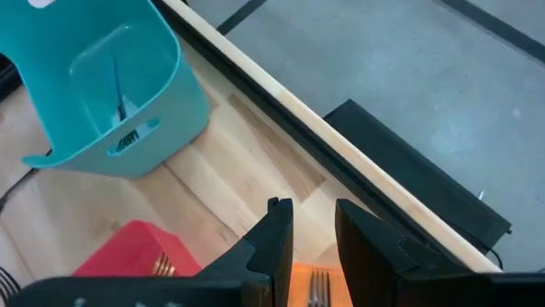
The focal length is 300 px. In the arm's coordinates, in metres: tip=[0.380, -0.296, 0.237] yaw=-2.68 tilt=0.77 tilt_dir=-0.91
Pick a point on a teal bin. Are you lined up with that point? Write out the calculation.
Teal bin: at (120, 84)
Going straight down, the gripper lands at: (342, 263)
Offset right in the picture ≈ -0.306 m
Offset up in the picture ≈ 0.252 m
Picture right, in the arm's axes = (cos(yaw), sin(yaw)) = (cos(-2.68), sin(-2.68)) = (-0.895, -0.445)
Picture up, in the arm's axes = (-sin(yaw), cos(yaw)) = (0.445, -0.895)
Move = offset right * picture right + offset up * picture up = -0.306 * (-0.895, -0.445) + 0.252 * (0.445, -0.895) = (0.386, -0.089) m
Goal = tip + move = (0.380, -0.296) + (0.386, -0.089) = (0.766, -0.385) m
Length of the move = sqrt(0.386^2 + (-0.089)^2) = 0.396 m
Lined up (within 0.02 m)? 0.396 >= 0.02, so no
